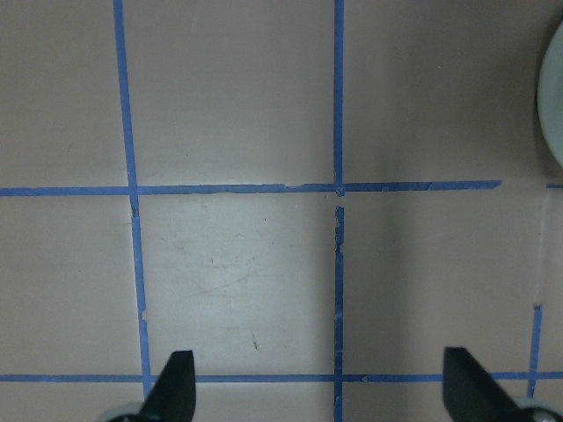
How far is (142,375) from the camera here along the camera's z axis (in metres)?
0.511

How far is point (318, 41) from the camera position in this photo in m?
0.442

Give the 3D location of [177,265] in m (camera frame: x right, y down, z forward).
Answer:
(-0.127, 0.063, 0.486)

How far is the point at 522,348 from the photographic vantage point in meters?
0.496

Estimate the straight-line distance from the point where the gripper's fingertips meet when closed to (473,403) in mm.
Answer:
59

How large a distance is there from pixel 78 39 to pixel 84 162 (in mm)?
134

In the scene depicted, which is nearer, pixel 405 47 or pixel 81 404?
pixel 405 47

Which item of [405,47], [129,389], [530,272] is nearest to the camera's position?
[405,47]

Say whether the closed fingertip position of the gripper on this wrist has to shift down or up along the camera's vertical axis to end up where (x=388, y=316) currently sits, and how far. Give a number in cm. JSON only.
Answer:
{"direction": "down", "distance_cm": 6.7}

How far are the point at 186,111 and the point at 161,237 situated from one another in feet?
0.490

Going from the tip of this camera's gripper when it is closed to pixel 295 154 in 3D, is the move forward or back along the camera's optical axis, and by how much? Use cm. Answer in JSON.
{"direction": "forward", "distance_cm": 30.2}

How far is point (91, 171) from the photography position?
18.47 inches

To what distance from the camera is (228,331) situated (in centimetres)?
49.8

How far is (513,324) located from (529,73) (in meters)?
0.292

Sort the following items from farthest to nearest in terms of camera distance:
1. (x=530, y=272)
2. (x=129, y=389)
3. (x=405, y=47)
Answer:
(x=129, y=389) → (x=530, y=272) → (x=405, y=47)

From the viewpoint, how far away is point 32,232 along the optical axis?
48.2cm

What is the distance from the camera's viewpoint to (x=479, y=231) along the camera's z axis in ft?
1.552

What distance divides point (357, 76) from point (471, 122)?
0.136m

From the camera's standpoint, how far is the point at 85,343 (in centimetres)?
50.5

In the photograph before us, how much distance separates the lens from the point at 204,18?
0.439m

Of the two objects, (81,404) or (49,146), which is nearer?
(49,146)

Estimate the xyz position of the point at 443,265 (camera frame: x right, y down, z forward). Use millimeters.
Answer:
(188, 63, 481)

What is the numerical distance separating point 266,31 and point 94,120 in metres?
0.216

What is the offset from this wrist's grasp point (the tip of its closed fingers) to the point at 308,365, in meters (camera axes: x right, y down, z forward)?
(0.018, 0.131, 0.344)

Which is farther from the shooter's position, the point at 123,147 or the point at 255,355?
the point at 255,355

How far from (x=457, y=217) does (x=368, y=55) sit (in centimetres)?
20.9

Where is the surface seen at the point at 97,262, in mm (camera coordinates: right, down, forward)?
(-223, 59, 487)
